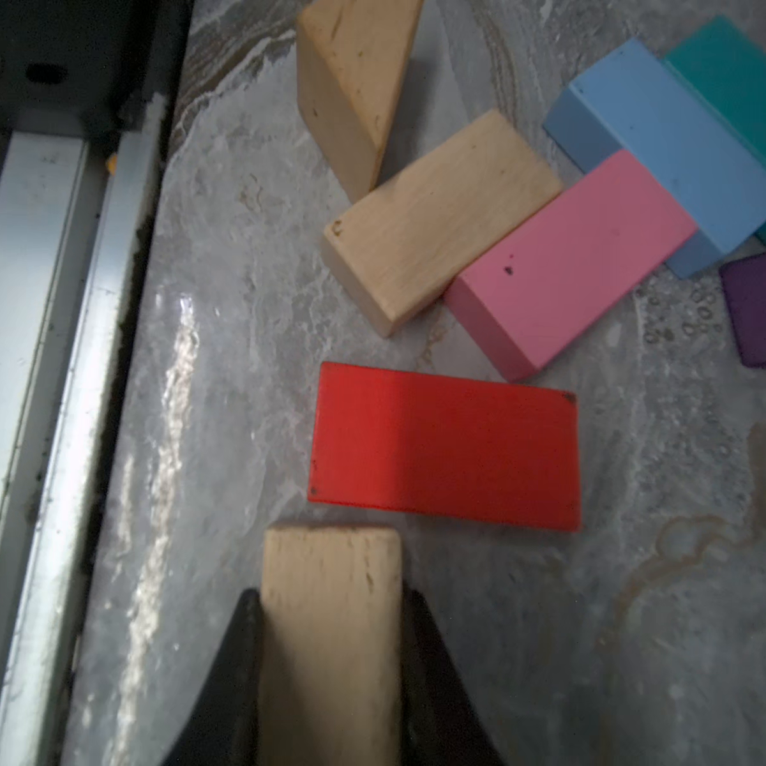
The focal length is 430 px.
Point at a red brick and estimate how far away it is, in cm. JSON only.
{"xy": [443, 447], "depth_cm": 9.6}
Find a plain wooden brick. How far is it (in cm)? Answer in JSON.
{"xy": [330, 669], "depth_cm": 7.8}
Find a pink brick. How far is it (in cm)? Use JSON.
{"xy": [570, 265], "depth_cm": 10.7}
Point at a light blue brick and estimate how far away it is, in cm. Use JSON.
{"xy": [669, 139], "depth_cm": 11.8}
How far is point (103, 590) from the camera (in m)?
0.10
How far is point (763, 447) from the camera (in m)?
0.11
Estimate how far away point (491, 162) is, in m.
0.11
